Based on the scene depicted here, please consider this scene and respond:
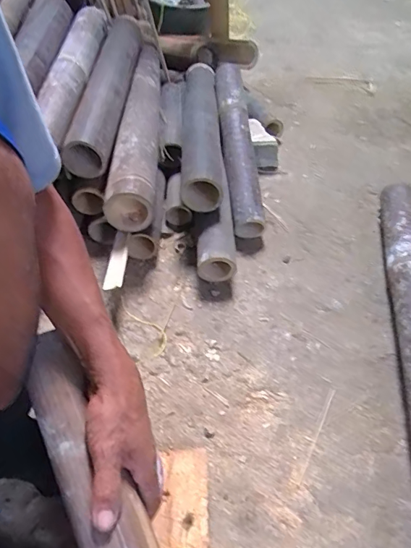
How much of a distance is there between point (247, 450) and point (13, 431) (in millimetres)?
298

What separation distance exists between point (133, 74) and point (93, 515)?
32.40 inches

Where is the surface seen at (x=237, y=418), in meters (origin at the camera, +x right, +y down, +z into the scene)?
(0.045, 0.203, 0.600)

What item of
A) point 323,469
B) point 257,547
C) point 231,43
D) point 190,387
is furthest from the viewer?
point 231,43

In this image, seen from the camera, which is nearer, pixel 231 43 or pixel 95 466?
pixel 95 466

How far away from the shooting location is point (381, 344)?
69.4 centimetres

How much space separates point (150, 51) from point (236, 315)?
660 mm

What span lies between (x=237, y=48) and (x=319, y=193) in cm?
41.3

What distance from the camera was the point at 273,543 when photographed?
19.86 inches

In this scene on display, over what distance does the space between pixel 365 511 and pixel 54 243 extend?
48.5cm

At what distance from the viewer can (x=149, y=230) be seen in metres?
0.752

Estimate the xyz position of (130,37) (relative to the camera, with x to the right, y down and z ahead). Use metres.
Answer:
(-0.163, -0.516, 0.927)

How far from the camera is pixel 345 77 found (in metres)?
1.303

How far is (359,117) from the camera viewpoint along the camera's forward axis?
3.810 feet

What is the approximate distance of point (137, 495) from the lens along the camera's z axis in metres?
0.406

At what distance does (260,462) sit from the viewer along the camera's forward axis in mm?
561

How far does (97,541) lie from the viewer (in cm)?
37.4

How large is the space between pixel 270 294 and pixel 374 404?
0.238m

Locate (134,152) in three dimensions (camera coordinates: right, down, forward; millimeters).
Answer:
(-121, -208, 730)

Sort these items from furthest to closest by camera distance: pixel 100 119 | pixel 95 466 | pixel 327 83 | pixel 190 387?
pixel 327 83
pixel 100 119
pixel 190 387
pixel 95 466

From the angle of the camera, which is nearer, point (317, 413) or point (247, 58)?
point (317, 413)

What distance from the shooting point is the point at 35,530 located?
50.8 cm

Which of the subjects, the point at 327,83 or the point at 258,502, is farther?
the point at 327,83
